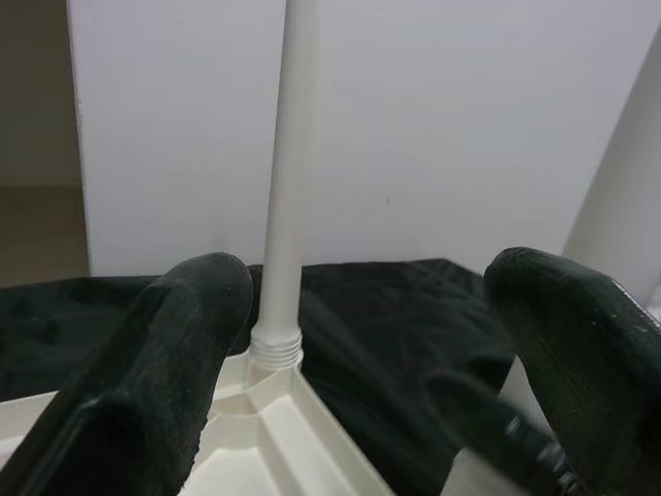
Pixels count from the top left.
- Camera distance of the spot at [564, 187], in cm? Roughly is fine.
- Estimated at 91 cm.
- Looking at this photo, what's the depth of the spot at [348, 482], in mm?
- The depth is 320 mm.
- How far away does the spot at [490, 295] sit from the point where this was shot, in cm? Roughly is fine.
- It's roughly 10 cm from the lens.
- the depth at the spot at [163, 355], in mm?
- Looks like 61 mm.
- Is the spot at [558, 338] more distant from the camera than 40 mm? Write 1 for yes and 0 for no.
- 1
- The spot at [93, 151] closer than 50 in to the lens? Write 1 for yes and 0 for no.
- 1
